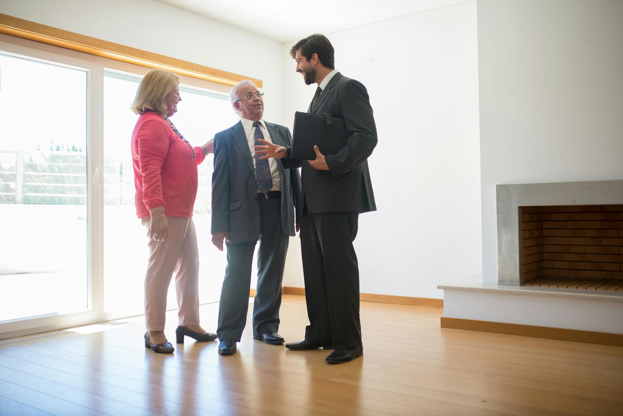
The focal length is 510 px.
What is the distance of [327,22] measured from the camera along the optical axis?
475 centimetres

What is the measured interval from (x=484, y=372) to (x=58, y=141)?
3113 millimetres

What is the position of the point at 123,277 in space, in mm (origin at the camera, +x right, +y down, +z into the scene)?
(-1480, 551, 3996)

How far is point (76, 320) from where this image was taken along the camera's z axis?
3574mm

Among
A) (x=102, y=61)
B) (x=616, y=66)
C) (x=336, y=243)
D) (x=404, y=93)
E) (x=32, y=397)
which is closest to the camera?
(x=32, y=397)

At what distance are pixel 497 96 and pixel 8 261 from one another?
11.3 ft

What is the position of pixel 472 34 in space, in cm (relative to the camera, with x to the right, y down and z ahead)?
(134, -143, 419)

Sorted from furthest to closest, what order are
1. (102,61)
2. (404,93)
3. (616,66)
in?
(404,93) > (102,61) > (616,66)

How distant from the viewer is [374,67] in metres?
4.75

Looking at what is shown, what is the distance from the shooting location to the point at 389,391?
2.05 meters

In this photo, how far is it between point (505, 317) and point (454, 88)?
6.57 ft

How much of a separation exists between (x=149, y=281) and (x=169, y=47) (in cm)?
222

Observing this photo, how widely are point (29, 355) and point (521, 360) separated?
261 centimetres

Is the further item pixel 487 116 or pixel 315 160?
pixel 487 116

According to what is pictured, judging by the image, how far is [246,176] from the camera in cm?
284

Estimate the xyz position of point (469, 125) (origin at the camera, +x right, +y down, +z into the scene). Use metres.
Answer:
(1.31, -0.69, 4.21)

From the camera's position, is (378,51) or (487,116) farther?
(378,51)

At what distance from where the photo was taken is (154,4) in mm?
4059

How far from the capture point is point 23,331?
329 cm

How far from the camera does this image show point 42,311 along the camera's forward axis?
346 cm

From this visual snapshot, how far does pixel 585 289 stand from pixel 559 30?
65.2 inches

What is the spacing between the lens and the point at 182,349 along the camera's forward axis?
2840 millimetres

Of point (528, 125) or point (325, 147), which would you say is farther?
point (528, 125)
